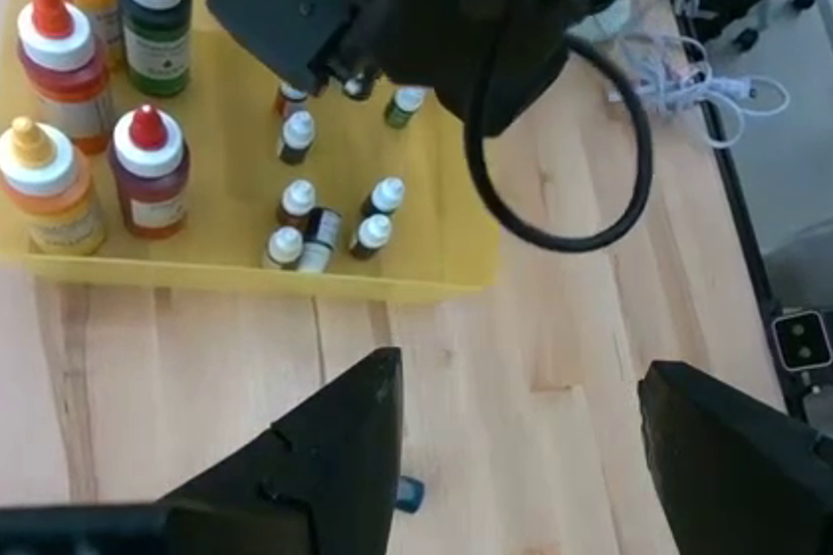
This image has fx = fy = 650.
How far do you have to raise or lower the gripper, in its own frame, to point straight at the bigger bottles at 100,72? Move the gripper 1.6 inches up.
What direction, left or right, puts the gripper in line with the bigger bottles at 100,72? Going by the photo, left.
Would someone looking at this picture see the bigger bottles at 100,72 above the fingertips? Yes.
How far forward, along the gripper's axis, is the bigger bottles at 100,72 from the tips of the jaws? Still 8.5 inches.
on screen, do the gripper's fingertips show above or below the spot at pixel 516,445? The gripper's fingertips appear above the spot at pixel 516,445 in the 2D image.
